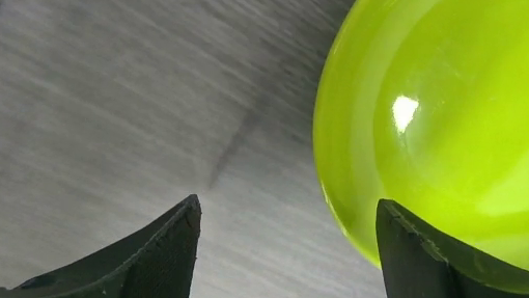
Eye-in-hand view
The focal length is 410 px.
The lime plate near column 488, row 81 - right of the hand or not? Answer yes or no.
yes
At what distance from the camera does the lime plate near column 488, row 81 appear (cm)?
14.4 cm
